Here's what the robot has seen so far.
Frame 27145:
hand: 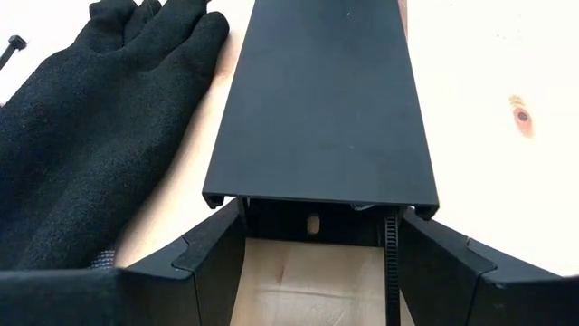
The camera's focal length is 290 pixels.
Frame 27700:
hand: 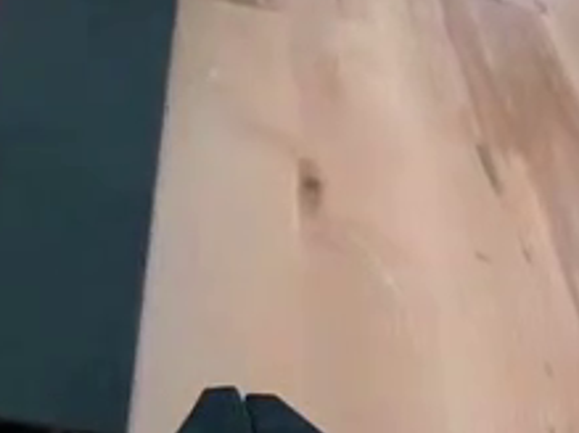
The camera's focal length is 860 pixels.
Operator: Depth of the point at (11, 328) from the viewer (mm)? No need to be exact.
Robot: 148 mm
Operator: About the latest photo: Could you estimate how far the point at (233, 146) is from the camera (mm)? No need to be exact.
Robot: 283 mm
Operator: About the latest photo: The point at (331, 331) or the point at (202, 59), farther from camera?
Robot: the point at (202, 59)
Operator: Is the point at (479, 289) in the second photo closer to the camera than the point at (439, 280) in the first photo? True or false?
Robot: false
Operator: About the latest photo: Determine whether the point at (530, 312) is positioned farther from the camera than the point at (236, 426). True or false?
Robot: true
